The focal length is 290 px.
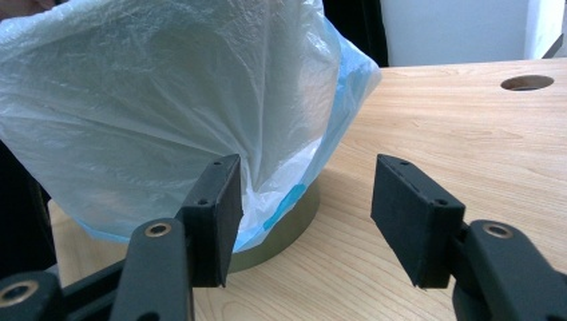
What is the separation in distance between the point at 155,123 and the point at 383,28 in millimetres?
1934

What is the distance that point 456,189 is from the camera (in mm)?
239

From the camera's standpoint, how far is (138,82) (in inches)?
6.12

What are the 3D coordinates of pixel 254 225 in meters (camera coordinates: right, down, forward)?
(-0.017, 0.039, 0.176)

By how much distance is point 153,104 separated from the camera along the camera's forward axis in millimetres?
163

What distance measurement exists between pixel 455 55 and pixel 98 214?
6.215 ft

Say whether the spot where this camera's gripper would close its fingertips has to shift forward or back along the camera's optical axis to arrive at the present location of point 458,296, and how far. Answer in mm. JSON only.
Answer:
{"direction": "back", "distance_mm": 43}

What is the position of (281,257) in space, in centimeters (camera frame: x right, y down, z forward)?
(-0.1, 7.9, 23.4)

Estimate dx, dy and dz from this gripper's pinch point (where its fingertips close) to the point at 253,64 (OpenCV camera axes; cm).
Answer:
(-2.6, -6.1, 5.5)

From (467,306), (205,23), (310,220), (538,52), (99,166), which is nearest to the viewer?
(467,306)

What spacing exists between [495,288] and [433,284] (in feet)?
0.085

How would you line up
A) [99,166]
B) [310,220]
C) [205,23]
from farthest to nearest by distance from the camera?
1. [310,220]
2. [99,166]
3. [205,23]

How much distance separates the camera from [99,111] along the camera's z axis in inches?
6.40

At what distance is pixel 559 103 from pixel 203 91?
0.354 meters

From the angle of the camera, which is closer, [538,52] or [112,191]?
[112,191]

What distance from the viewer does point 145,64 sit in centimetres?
15.1

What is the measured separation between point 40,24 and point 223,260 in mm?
151

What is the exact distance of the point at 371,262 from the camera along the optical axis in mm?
204

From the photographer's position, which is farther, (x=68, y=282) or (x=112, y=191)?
(x=68, y=282)

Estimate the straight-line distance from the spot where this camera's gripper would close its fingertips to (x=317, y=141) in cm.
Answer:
8.6

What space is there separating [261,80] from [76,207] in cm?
15.0

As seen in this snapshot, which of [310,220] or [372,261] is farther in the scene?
[310,220]

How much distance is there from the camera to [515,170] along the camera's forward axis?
0.775 feet

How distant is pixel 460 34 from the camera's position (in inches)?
60.68

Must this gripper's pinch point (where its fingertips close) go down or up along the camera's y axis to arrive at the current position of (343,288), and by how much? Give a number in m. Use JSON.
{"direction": "down", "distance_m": 0.079}

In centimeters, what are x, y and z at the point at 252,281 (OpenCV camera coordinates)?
(-2.4, 9.3, 22.2)

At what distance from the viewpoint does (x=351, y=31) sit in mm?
1492
